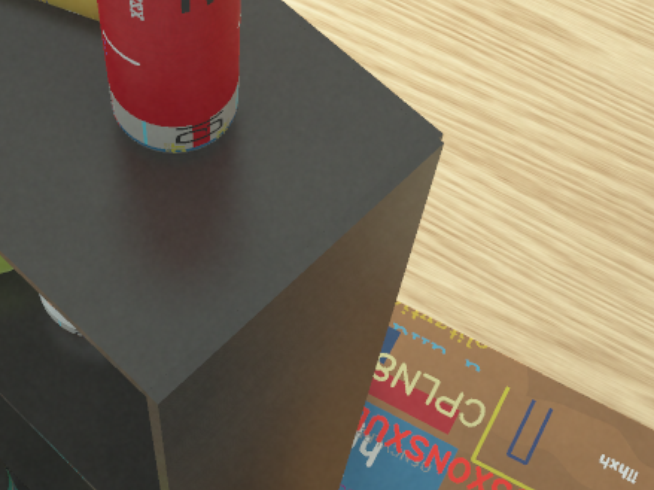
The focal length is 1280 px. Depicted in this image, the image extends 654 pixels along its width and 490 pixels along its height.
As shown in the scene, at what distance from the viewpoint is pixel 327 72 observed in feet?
1.829

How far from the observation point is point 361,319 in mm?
655

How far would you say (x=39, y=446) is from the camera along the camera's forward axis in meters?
1.087

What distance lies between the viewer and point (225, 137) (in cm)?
53.9

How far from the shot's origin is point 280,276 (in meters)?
0.511

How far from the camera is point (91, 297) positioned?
1.646 feet

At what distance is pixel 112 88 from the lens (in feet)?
1.678
